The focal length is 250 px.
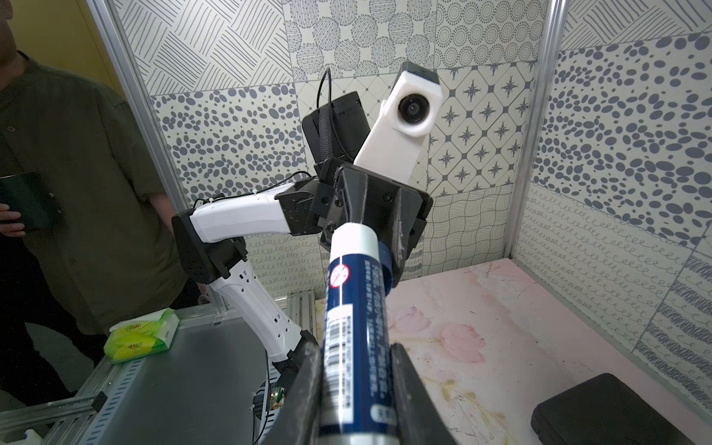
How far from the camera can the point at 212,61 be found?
543 millimetres

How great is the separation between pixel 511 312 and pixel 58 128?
4.049ft

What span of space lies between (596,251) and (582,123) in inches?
12.01

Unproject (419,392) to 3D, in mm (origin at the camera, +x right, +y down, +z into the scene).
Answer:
(19, 46, 70)

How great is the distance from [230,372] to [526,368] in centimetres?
70.7

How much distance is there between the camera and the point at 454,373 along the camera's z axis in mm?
576

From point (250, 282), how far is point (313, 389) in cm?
43.6

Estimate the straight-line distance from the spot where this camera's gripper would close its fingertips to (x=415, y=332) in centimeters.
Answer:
65.3

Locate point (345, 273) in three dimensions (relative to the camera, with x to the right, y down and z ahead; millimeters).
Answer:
(-3, 21, 100)

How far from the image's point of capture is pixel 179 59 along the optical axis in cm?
53.2

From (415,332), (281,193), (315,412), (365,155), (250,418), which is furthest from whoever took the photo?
(415,332)

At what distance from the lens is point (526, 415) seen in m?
0.493

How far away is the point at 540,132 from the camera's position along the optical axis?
73.9cm

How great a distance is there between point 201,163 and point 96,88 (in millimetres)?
313

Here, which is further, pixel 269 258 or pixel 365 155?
pixel 269 258

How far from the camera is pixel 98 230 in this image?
66.4 centimetres

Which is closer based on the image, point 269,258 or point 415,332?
point 415,332

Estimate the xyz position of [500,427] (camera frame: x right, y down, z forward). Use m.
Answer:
(0.287, 0.379, 0.481)

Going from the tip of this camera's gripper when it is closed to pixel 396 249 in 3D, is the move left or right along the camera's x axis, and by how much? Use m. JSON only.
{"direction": "right", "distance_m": 0.027}

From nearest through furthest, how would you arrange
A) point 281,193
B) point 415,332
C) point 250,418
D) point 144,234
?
1. point 281,193
2. point 250,418
3. point 415,332
4. point 144,234

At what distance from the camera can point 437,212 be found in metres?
0.823

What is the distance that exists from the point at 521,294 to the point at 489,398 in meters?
0.348

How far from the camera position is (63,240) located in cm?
63.8

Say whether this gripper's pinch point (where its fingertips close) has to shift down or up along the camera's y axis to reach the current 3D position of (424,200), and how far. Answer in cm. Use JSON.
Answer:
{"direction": "up", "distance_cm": 6.5}

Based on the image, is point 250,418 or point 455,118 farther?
point 455,118

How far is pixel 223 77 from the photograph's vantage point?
558 mm

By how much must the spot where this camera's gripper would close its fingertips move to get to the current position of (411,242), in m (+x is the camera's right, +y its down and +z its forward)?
(0.054, -0.030, 0.133)
